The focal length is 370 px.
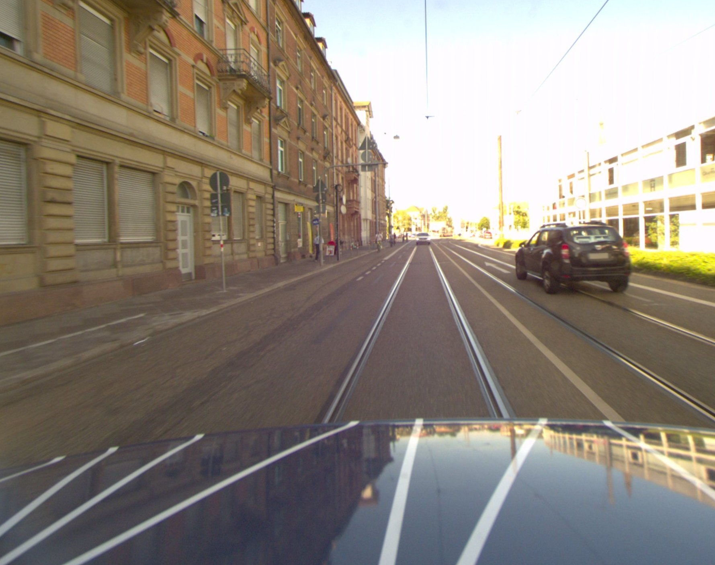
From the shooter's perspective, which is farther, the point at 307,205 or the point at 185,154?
the point at 307,205

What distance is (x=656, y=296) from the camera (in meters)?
7.45

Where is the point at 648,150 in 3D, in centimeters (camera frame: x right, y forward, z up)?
(1593, 1694, 710)

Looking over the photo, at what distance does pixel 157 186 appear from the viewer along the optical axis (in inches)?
449

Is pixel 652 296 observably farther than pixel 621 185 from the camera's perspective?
No

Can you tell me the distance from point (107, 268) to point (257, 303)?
3.50 metres

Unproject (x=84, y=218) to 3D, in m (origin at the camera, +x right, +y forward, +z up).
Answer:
(-6.14, 9.57, 1.56)

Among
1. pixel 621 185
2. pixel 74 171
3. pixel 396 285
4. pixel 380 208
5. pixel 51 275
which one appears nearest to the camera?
pixel 51 275

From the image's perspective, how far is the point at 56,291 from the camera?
872 cm

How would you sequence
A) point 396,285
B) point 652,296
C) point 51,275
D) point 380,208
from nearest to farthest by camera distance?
point 652,296 → point 51,275 → point 396,285 → point 380,208

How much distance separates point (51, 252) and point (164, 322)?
2.73 metres

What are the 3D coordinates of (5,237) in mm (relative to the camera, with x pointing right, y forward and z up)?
(-6404, 8025, 934)

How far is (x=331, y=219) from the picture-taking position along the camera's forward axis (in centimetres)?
3021

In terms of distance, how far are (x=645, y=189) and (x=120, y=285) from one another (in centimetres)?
2309

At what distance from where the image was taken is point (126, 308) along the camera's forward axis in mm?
9823

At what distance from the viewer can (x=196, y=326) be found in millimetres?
8129

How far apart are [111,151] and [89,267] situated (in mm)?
2830

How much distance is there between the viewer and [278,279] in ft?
48.1

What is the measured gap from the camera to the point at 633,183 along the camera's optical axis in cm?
1822

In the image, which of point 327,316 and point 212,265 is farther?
point 212,265

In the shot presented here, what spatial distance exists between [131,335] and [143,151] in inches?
227

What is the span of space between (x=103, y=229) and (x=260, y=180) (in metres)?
8.26

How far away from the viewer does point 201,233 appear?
13.4 metres
